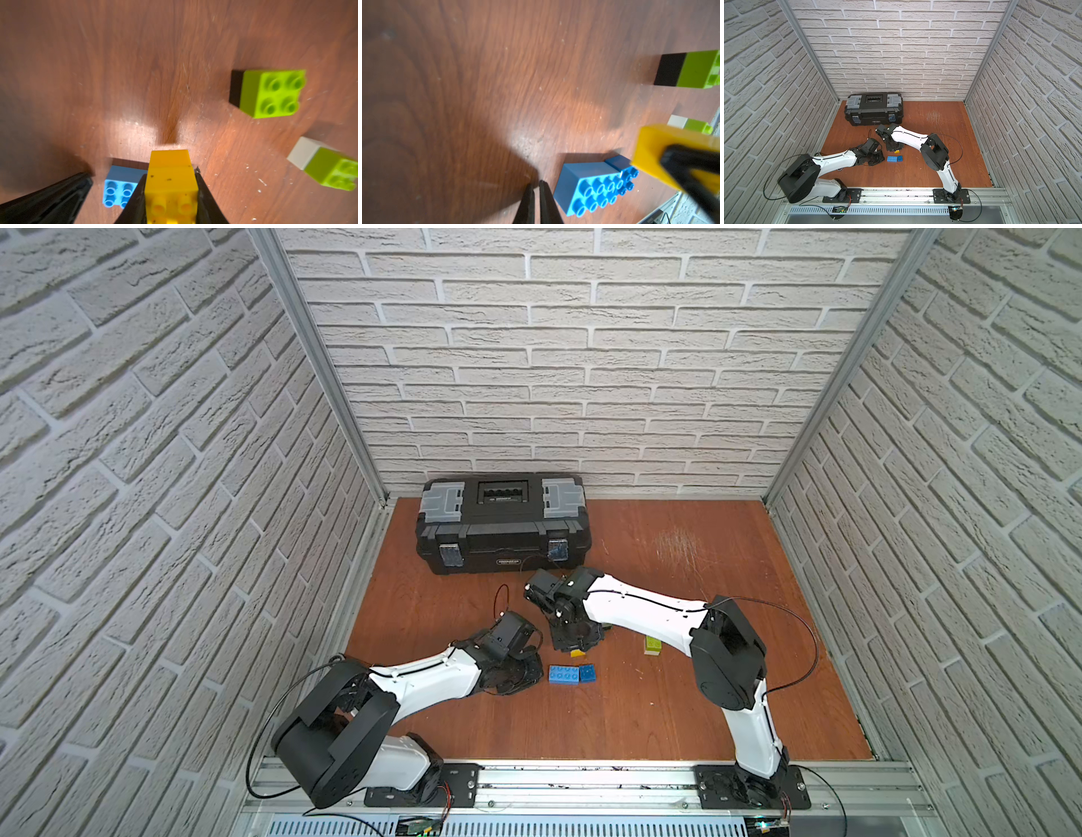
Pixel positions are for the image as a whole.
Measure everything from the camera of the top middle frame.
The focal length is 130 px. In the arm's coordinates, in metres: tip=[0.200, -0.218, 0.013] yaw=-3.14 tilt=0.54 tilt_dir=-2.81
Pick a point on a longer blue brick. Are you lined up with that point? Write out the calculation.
Longer blue brick: pixel (588, 186)
Where the gripper would land: (537, 182)
Offset right in the image ≈ 0.031 m
Offset up in the image ≈ -0.001 m
Image right, in the arm's axes = (cos(yaw), sin(yaw)) = (cos(-3.14), sin(-3.14)) = (-1.000, -0.002)
Image up, in the arm's axes = (-sin(yaw), cos(yaw)) = (0.002, -1.000)
Move = offset right × image right + offset up × image up = 0.031 × (-1.000, -0.002) + (-0.001) × (0.002, -1.000) = (-0.031, 0.001) m
Target = tip + move = (0.200, -0.218) + (-0.031, 0.001) = (0.169, -0.217) m
Distance to move = √((-0.031)² + 0.001²) = 0.031 m
Lined up (within 0.02 m)? 0.031 ≥ 0.02, so no
